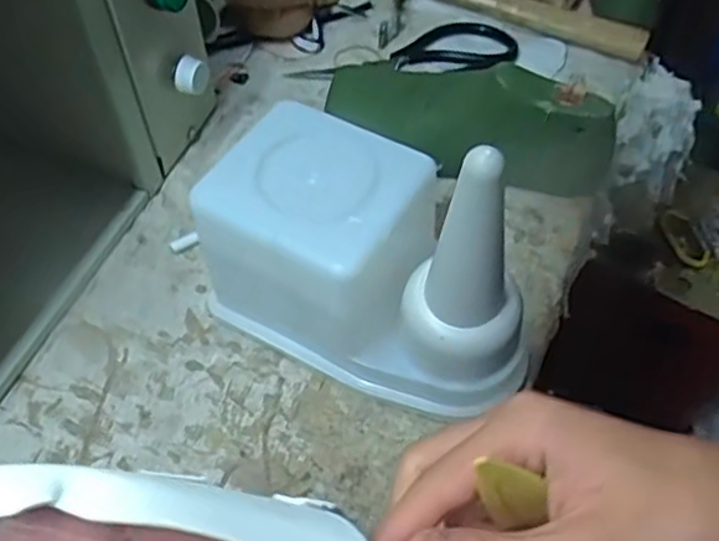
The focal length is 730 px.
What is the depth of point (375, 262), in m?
0.392
